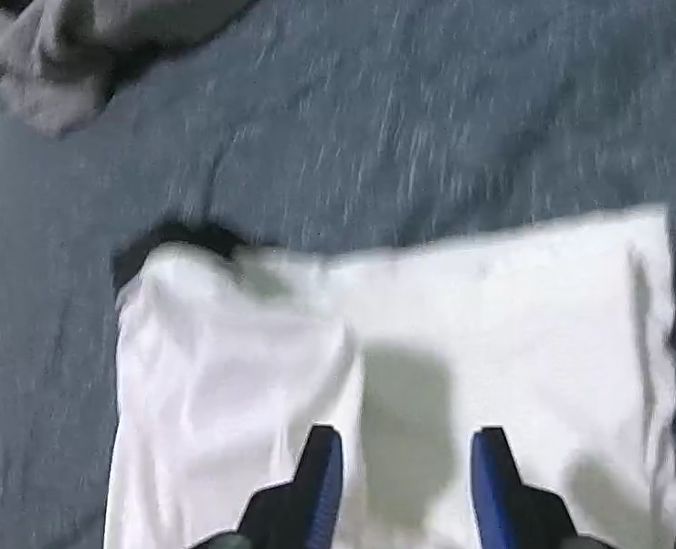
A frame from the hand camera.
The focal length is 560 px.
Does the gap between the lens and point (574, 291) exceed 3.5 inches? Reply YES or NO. YES.
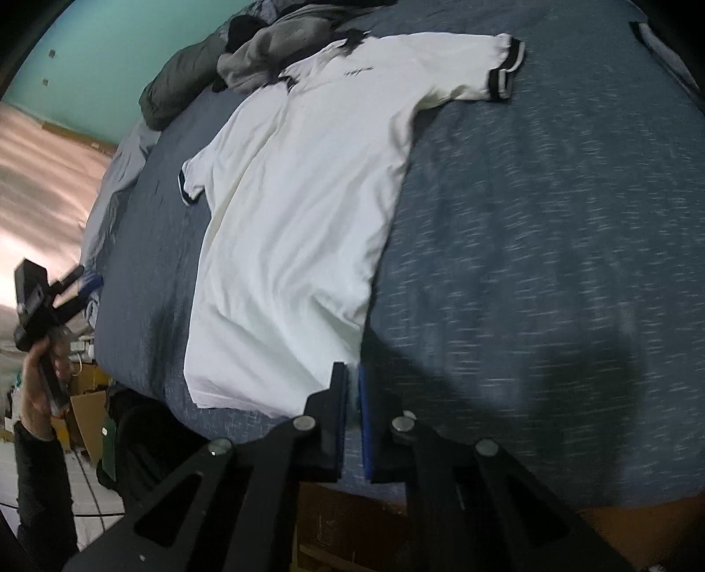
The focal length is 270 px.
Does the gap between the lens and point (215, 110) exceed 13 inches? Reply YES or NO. YES.
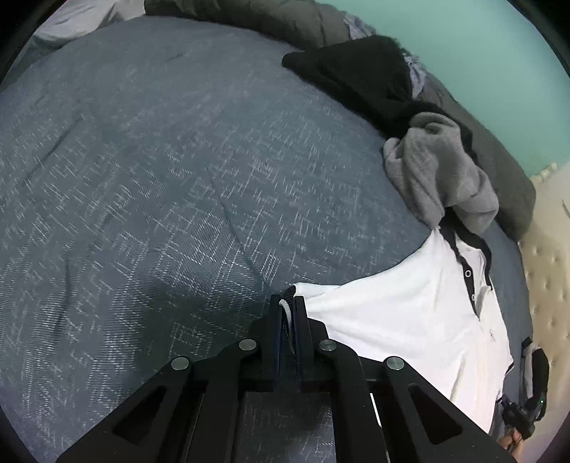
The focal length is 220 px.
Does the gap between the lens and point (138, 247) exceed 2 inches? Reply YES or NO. YES.
